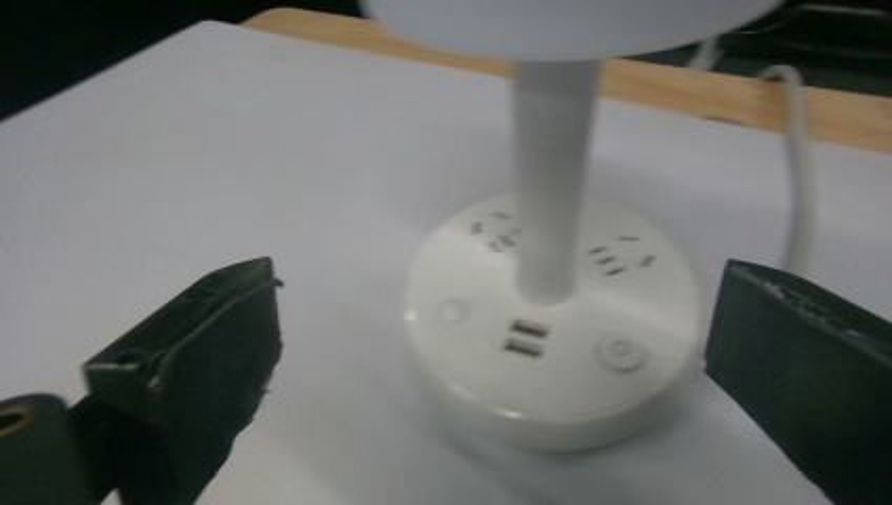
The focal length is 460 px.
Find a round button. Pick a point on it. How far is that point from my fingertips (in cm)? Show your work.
Where the fingertips would meet: at (481, 278), depth ≈ 11.2 cm
Round button: at (621, 352), depth ≈ 15.9 cm
Ahead = object depth - fingertip depth = 15.9 - 11.2 = 4.7 cm
Right of the fingertips ≈ 5.3 cm
Down from the fingertips ≈ 2.9 cm
Straight-line distance = √(ahead² + right² + down²) = √(4.7² + 5.3² + 2.9²) = 7.7 cm
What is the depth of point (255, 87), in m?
0.399
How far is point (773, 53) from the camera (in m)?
1.381
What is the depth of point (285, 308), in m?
0.231
